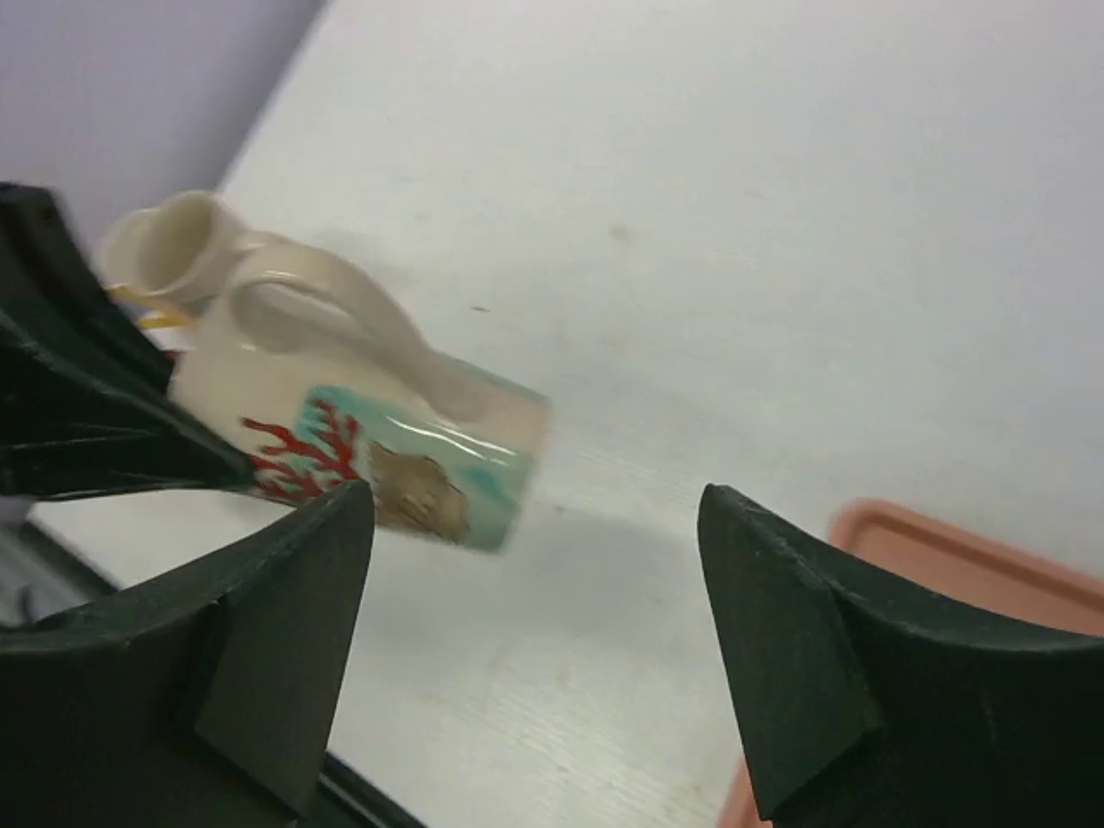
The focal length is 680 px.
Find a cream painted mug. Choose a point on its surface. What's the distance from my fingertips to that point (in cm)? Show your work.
Where the fingertips would meet: at (535, 497), depth ~ 14.9 cm
Cream painted mug: at (304, 370), depth ~ 25.5 cm
Ahead = object depth - fingertip depth = 25.5 - 14.9 = 10.6 cm
Right of the fingertips ~ -8.9 cm
Down from the fingertips ~ -3.4 cm
Straight-line distance = sqrt(ahead**2 + right**2 + down**2) = sqrt(10.6**2 + (-8.9)**2 + (-3.4)**2) = 14.3 cm
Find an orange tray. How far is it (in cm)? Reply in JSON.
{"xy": [953, 561], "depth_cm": 36.3}
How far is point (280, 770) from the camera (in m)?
0.10
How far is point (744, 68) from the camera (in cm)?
54.5
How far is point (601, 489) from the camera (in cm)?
46.8
